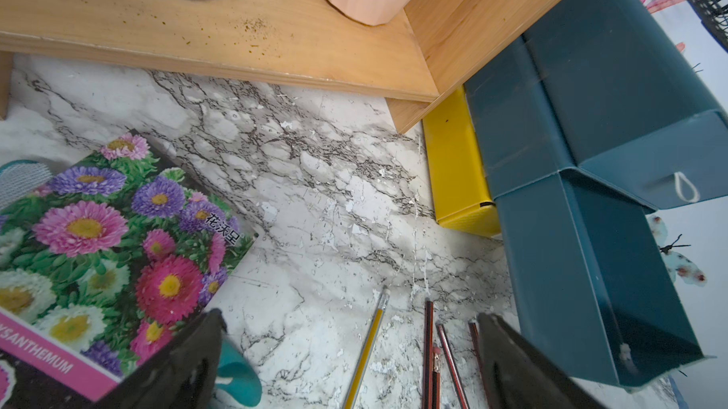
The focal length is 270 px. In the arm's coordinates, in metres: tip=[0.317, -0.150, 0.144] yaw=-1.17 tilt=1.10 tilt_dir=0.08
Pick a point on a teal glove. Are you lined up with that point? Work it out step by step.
Teal glove: at (239, 377)
Where the gripper would land if it went straight down: (253, 336)
Error right in the picture: about -0.008 m
Error up in the picture: about -0.021 m
Picture right, in the arm's axes = (cos(yaw), sin(yaw)) = (cos(-1.17), sin(-1.17)) = (0.390, -0.921)
Picture up, in the arm's axes = (-sin(yaw), cos(yaw)) = (0.921, 0.390)
Move = error right * picture right + error up * picture up = -0.008 * (0.390, -0.921) + (-0.021) * (0.921, 0.390) = (-0.022, -0.001) m
Target = tip + move = (0.317, -0.150) + (-0.022, -0.001) = (0.295, -0.151) m
Length of the move = sqrt((-0.022)^2 + (-0.001)^2) = 0.022 m
Lined up (within 0.02 m)? 0.022 >= 0.02, so no
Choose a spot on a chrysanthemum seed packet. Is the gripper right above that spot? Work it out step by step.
Chrysanthemum seed packet: at (85, 245)
Where the gripper would land if it went straight down: (253, 336)
Error right in the picture: about -0.103 m
Error up in the picture: about 0.041 m
Picture right, in the arm's axes = (cos(yaw), sin(yaw)) = (cos(-1.17), sin(-1.17)) = (0.390, -0.921)
Picture up, in the arm's axes = (-sin(yaw), cos(yaw)) = (0.921, 0.390)
Move = error right * picture right + error up * picture up = -0.103 * (0.390, -0.921) + 0.041 * (0.921, 0.390) = (-0.002, 0.111) m
Target = tip + move = (0.317, -0.150) + (-0.002, 0.111) = (0.315, -0.039) m
Length of the move = sqrt((-0.002)^2 + 0.111^2) = 0.111 m
Lined up (within 0.02 m)? 0.111 >= 0.02, so no
